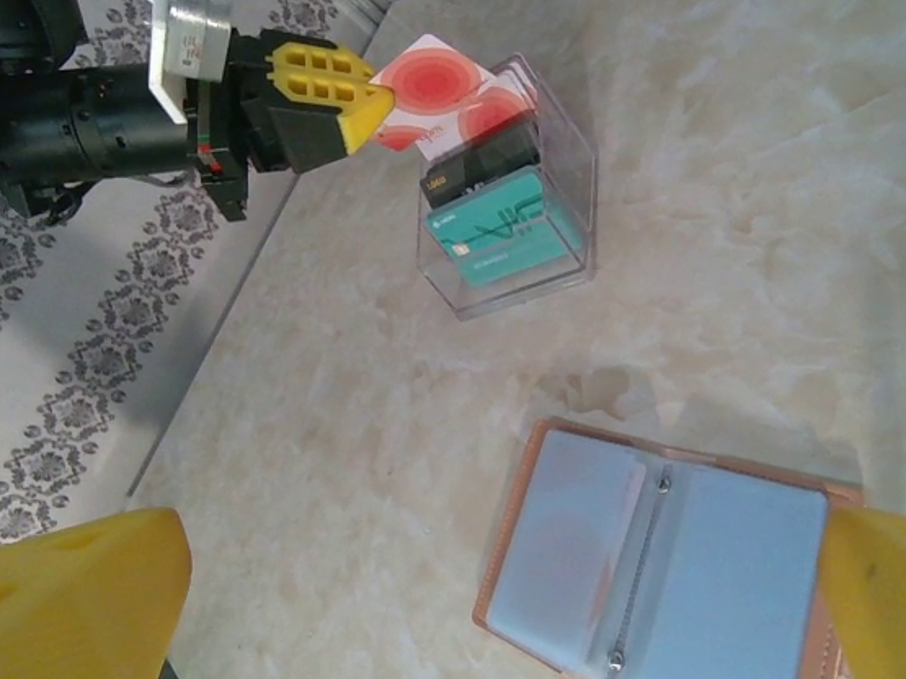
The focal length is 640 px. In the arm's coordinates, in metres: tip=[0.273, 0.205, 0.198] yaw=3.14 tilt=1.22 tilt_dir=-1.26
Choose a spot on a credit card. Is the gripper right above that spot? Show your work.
Credit card: pixel (428, 84)
Spot straight below the gripper: (873, 670)
Gap right in the image ~ -0.101 m
Gap up in the image ~ 0.275 m
Image right, in the arm's axes = (cos(yaw), sin(yaw)) = (cos(3.14), sin(3.14)) = (-1.000, 0.002)
Image up, in the arm's axes = (-sin(yaw), cos(yaw)) = (-0.002, -1.000)
Move = gap right * image right + gap up * image up = -0.101 * (-1.000, 0.002) + 0.275 * (-0.002, -1.000) = (0.100, -0.275) m
New position = tip + move = (0.273, 0.205) + (0.100, -0.275) = (0.373, -0.070) m
Distance to move = sqrt(0.100**2 + (-0.275)**2) = 0.293 m
Lined up (within 0.02 m)? 0.293 >= 0.02, so no
